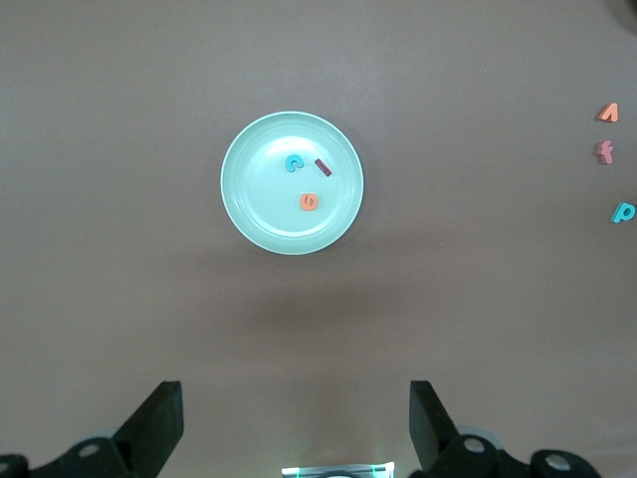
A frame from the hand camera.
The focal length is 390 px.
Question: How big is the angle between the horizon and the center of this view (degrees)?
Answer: 78°

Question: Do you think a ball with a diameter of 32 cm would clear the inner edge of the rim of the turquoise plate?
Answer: no

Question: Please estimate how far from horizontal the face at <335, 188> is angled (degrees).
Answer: 5°

